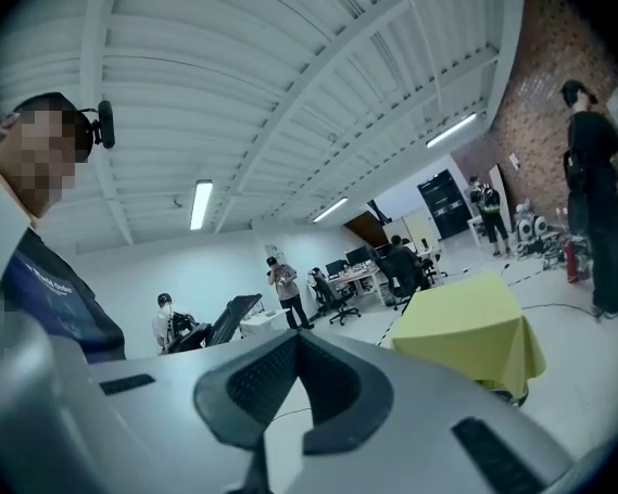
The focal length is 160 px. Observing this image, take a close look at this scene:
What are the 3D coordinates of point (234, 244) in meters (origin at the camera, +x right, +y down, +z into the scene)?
(-1.734, -0.059, 3.567)

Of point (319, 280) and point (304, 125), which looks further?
point (319, 280)

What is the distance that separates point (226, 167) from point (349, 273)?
344.9cm

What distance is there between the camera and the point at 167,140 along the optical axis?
48.43 inches

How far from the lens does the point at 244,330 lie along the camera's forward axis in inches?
116.35

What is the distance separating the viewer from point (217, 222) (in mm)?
3110

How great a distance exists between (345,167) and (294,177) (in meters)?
1.204

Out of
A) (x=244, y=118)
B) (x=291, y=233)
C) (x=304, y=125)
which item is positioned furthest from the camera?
(x=291, y=233)

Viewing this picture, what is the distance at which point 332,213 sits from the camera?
5576 mm

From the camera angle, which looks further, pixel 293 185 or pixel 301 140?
pixel 293 185

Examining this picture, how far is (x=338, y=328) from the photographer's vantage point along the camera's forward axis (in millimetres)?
2937

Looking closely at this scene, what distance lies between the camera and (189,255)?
2.849 meters

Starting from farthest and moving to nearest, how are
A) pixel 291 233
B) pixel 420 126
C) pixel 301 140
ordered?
pixel 291 233 → pixel 420 126 → pixel 301 140

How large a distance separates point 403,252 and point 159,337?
3.388 metres

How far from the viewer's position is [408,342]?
668 mm

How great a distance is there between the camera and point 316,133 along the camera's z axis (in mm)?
2140

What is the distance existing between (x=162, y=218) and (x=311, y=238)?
4.033m

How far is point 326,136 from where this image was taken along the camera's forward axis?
2272 millimetres

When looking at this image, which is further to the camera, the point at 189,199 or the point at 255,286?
the point at 255,286

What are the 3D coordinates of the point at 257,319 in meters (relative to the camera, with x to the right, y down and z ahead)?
(-0.847, 1.223, 2.517)

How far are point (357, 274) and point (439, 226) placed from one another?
692.9 centimetres

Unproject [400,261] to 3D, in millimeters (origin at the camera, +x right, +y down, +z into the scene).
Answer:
(1391, 206, 2340)

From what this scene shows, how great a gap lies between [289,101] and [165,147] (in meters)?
1.438
